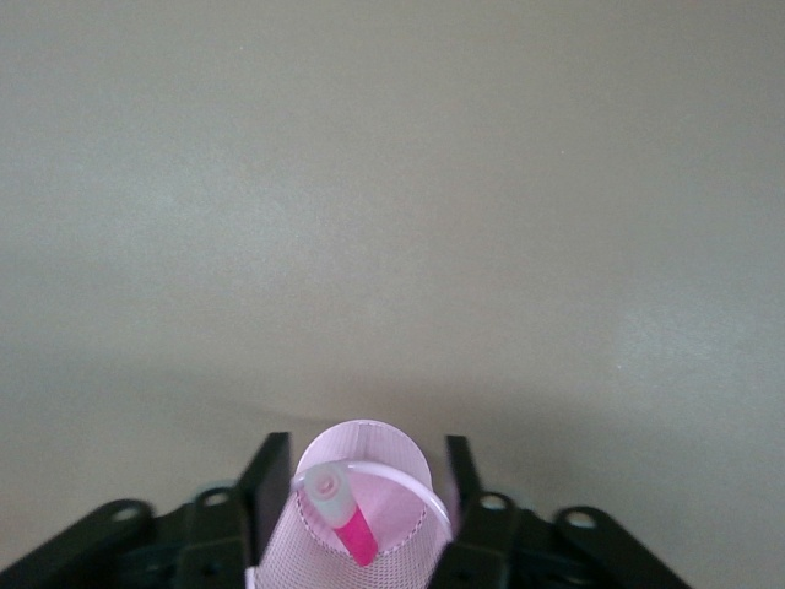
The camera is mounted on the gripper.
how far to strafe and how far to raise or lower to aim at the marker at (350,528)
No need to be exact.
Just 1 centimetre left and 4 centimetres down.
7 centimetres forward along the gripper axis — would that still leave it short of the marker at (350,528)? (Y/N)
N
Still short of the cup at (399,473) after the jaws advance 1 centimetre straight ahead? (Y/N)
Y
If the gripper were to line up with the cup at (399,473), would it shift left or right?
Pretty sure it's right.
